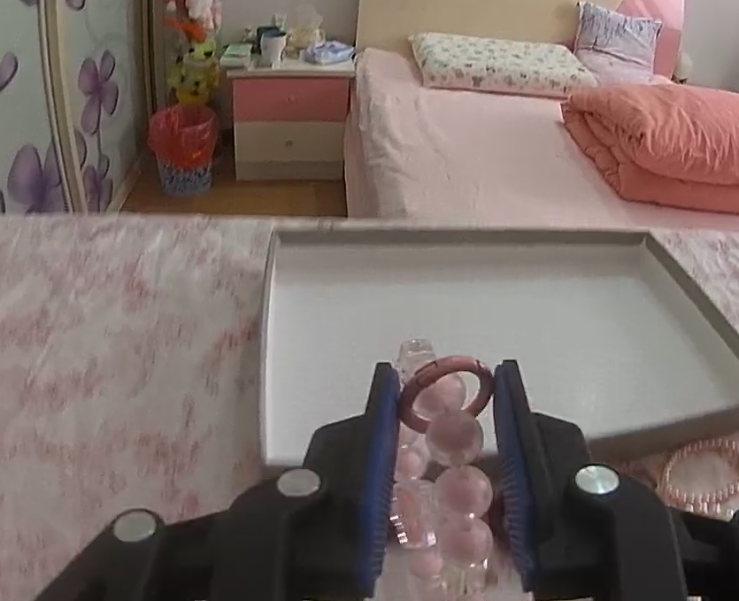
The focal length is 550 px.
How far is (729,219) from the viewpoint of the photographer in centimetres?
117.8

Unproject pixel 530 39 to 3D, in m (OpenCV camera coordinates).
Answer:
(0.658, -1.096, 2.025)

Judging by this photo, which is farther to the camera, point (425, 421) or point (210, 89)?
point (210, 89)

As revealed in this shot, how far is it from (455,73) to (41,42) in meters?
1.315

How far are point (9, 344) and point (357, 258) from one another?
27.6 cm

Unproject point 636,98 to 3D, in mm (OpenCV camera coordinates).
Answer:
(694, -525, 1231)

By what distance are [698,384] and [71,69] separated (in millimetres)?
1671

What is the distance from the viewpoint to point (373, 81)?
5.691ft

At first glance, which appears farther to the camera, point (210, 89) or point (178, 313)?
point (210, 89)

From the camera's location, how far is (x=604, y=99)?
4.307ft

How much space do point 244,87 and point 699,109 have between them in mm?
1503

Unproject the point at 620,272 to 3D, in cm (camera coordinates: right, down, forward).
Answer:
(21.7, -2.2, 43.7)

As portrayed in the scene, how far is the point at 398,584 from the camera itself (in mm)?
233

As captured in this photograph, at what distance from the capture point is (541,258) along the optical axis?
1.427 ft

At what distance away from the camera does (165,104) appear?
2.109m

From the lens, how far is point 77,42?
4.365ft

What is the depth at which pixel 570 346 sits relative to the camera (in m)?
0.364

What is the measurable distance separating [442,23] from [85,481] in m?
2.142

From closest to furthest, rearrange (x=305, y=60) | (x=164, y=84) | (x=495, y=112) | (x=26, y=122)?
(x=26, y=122)
(x=495, y=112)
(x=305, y=60)
(x=164, y=84)

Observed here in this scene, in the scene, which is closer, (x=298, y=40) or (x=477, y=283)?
(x=477, y=283)

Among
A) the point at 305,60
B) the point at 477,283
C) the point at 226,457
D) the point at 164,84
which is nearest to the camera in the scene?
the point at 226,457

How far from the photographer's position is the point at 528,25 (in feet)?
6.513

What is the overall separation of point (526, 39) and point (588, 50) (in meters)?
0.269
